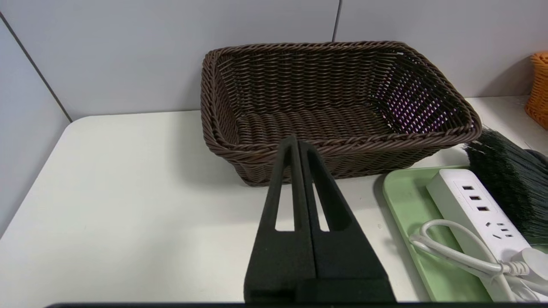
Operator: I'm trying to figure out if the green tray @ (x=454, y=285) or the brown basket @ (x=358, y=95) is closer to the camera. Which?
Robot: green tray
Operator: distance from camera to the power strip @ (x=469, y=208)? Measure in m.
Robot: 0.29
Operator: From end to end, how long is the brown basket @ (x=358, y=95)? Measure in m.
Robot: 0.30
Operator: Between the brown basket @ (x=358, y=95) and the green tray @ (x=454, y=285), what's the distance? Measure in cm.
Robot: 29
